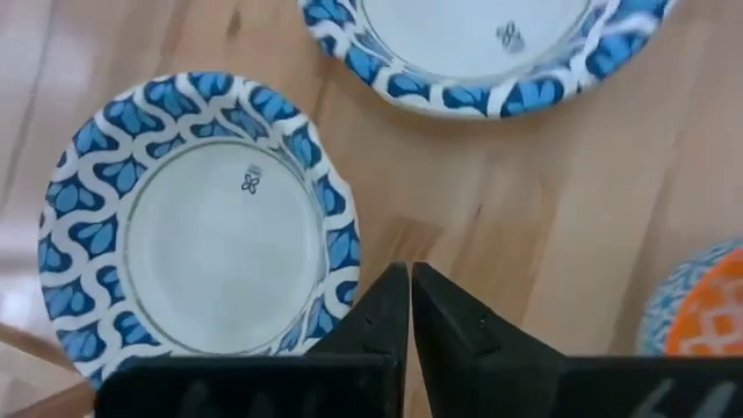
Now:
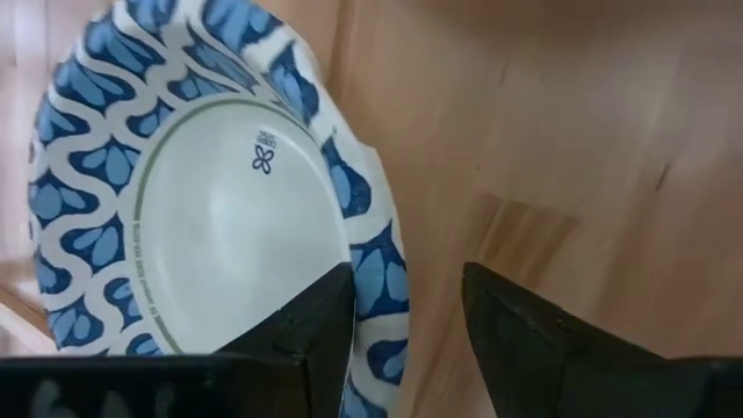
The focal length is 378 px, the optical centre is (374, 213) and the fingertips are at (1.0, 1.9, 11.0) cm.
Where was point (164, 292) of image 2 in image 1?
[146, 279]
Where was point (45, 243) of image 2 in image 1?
[56, 230]
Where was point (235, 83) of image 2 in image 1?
[245, 133]
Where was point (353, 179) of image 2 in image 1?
[336, 197]
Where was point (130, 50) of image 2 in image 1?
[179, 102]
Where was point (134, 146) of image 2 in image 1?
[144, 164]
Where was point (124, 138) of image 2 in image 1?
[140, 157]
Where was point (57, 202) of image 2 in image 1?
[74, 199]
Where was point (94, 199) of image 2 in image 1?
[102, 200]
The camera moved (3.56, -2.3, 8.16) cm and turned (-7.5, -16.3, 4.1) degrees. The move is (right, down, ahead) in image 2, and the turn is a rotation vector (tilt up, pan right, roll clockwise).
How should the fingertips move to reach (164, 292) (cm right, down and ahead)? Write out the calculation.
In image 1: (146, 279)
Lens distortion: small
With the camera's turn undone = (146, 279) rotated by (7.5, 16.3, -4.1) degrees = (279, 235)
Shift in x = 279 − 164 = 115 px
Pixels from centre = 279 − 374 = -95 px
Depth = (focal length × move right − pixels from centre × move ahead) ÷ shift = (378 × 3.56 − (-95) × 8.16) ÷ 115 = (1345.68 − (-775.2)) ÷ 115 = 2120.88 ÷ 115 = 18.4 cm
Right of the camera ≈ -10.4 cm
Down from the camera ≈ 3.9 cm
Offset = (right, down, depth) − fingertips = (-10.4, 3.9, 18.4) − (1.0, 1.9, 11.0) = (-11.4, 2.0, 7.4) cm
Between the fingers? no
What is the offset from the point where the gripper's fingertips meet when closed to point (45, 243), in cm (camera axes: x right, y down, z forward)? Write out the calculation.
In image 1: (56, 230)
Lens distortion: small
With the camera's turn undone = (56, 230) rotated by (7.5, 16.3, -4.1) degrees = (208, 197)
Shift in x = 208 − 45 = 163 px
Pixels from centre = 208 − 374 = -166 px
Depth = (focal length × move right − pixels from centre × move ahead) ÷ shift = (378 × 3.56 − (-166) × 8.16) ÷ 163 = (1345.68 − (-1354.56)) ÷ 163 = 2700.24 ÷ 163 = 16.6 cm
Right of the camera ≈ -14.7 cm
Down from the camera ≈ 1.3 cm
Offset = (right, down, depth) − fingertips = (-14.7, 1.3, 16.6) − (1.0, 1.9, 11.0) = (-15.7, -0.6, 5.6) cm
Between the fingers? no
